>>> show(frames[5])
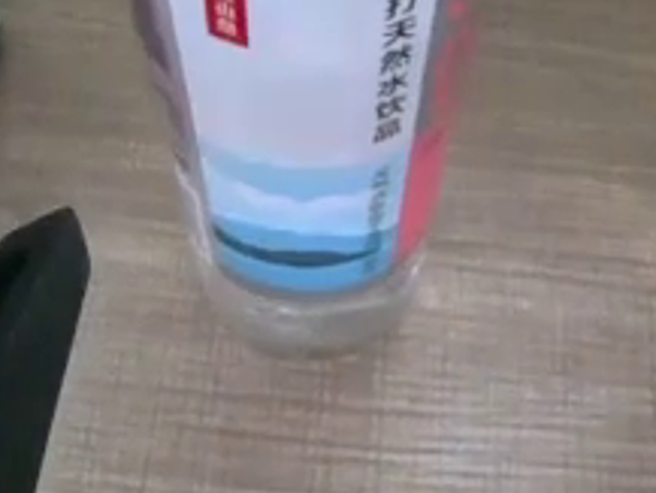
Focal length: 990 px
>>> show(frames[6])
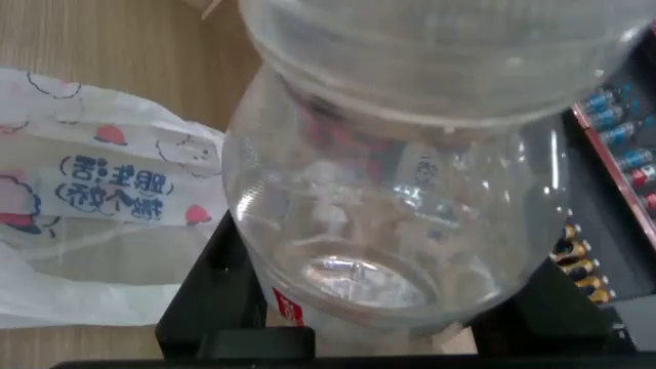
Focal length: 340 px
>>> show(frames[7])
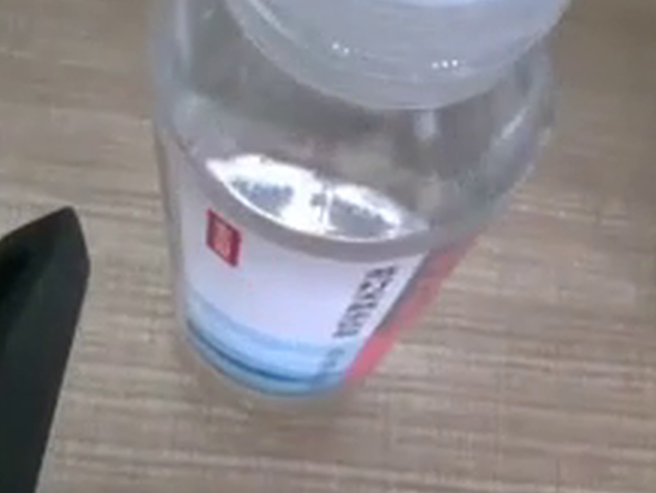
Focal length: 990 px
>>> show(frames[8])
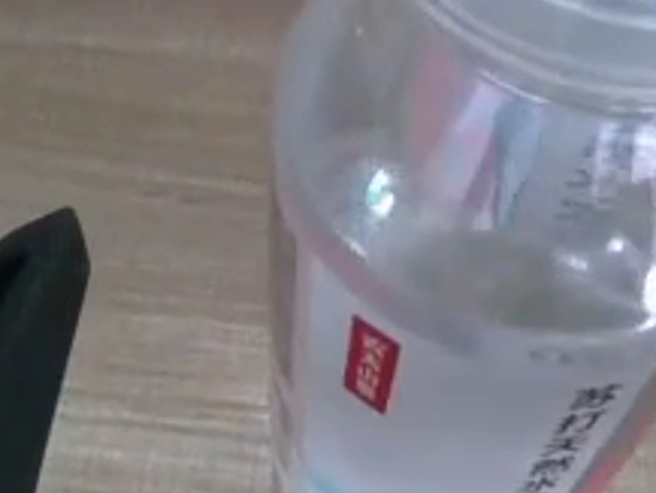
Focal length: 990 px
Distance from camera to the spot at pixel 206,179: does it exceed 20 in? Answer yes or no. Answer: no
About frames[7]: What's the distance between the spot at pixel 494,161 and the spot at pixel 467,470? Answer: approx. 6.7 in
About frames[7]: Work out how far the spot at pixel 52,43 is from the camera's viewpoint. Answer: approx. 12.2 in
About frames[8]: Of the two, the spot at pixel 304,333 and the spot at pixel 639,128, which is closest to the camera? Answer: the spot at pixel 639,128
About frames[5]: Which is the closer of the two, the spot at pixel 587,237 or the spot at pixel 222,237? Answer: the spot at pixel 222,237
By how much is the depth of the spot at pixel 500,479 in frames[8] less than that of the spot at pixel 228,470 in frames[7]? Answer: 6.2 in
